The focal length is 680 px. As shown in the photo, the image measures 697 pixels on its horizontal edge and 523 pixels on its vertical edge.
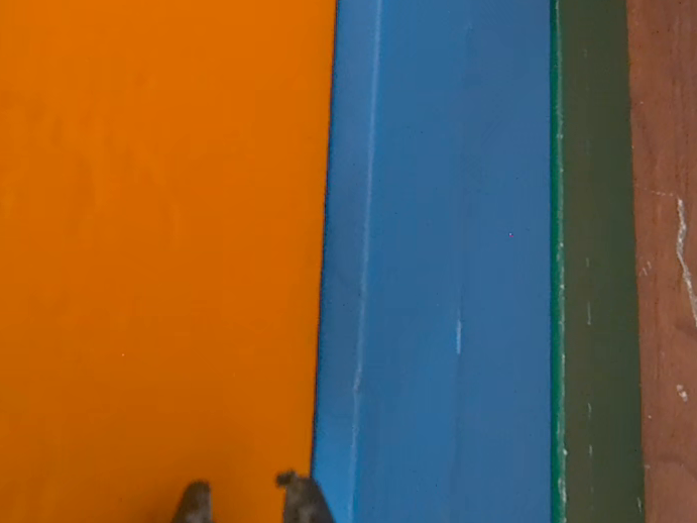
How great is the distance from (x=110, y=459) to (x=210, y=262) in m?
0.03

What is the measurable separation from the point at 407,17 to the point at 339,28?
0.66 inches

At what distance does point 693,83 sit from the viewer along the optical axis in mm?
319

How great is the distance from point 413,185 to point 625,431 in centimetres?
19.3

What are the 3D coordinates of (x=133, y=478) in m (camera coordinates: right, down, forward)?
(-0.028, 0.025, 0.090)

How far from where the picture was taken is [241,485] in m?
0.11

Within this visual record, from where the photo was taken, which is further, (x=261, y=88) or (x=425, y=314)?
(x=425, y=314)

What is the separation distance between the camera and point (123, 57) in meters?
0.08

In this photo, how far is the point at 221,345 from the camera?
0.339ft

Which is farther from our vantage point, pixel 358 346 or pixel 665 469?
pixel 665 469

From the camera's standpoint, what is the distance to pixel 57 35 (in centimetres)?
7.4

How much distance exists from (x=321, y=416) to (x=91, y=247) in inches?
2.26

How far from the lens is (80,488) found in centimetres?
8.3

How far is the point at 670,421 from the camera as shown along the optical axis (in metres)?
0.32

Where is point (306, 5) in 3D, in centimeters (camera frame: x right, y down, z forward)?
(-0.8, -4.4, 11.9)

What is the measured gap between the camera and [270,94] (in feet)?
0.36

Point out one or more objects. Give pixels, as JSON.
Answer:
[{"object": "stacked shoeboxes", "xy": [431, 65]}]

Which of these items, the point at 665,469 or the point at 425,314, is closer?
the point at 425,314
